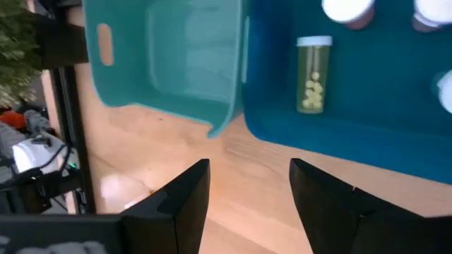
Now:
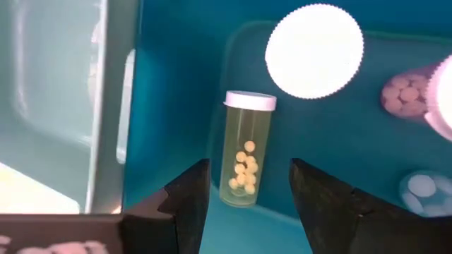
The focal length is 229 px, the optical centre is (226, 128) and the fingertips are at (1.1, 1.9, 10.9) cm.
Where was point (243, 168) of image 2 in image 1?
[312, 92]
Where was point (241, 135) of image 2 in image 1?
[309, 69]
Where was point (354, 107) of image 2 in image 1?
[391, 31]
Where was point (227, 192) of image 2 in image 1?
[301, 108]
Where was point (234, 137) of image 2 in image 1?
[304, 70]
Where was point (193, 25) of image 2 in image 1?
out of view
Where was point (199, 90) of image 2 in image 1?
[279, 41]
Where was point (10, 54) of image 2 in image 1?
[145, 43]
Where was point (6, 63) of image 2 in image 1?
[143, 49]
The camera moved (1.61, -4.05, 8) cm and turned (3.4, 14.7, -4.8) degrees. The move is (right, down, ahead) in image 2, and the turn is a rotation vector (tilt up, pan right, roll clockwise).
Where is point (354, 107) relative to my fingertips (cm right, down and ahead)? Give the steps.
In image 1: (391, 31)
Lens distortion: small
With the camera's turn undone = (391, 31) rotated by (-3.4, -14.7, 4.8) degrees = (318, 68)
Shift in y = 68 − 107 = -39 px
Pixels from centre = 68 − 128 = -60 px
Depth = (focal length × move down − pixels from centre × move ahead) / shift = (229 × (-4.05) − (-60) × 8) / (-39) = (-927.45 − (-480)) / (-39) = -447.45 / (-39) = 11.5 cm
Right of the camera = (x − centre x) × depth / focal length = (354 − 226) × 11.5 / 229 = 6.4 cm
Down from the camera = (y − centre y) × depth / focal length = (107 − 128) × 11.5 / 229 = -1.1 cm
Offset = (right, down, depth) − fingertips = (6.4, -1.1, 11.5) − (1.1, 1.9, 10.9) = (5.3, -3.0, 0.6) cm
Is that point where the fingertips would close? no
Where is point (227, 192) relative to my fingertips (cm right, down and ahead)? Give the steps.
In image 1: (301, 108)
Lens distortion: small
With the camera's turn undone = (301, 108) rotated by (-3.4, -14.7, 4.8) degrees = (240, 126)
Shift in y = 126 − 192 = -66 px
Pixels from centre = 126 − 128 = -2 px
Depth = (focal length × move down − pixels from centre × move ahead) / shift = (229 × (-4.05) − (-2) × 8) / (-66) = (-927.45 − (-16)) / (-66) = -911.45 / (-66) = 13.8 cm
Right of the camera = (x − centre x) × depth / focal length = (227 − 226) × 13.8 / 229 = 0.1 cm
Down from the camera = (y − centre y) × depth / focal length = (192 − 128) × 13.8 / 229 = 3.9 cm
Offset = (right, down, depth) − fingertips = (0.1, 3.9, 13.8) − (1.1, 1.9, 10.9) = (-1.0, 2.0, 2.9) cm
Is that point where the fingertips would close? no
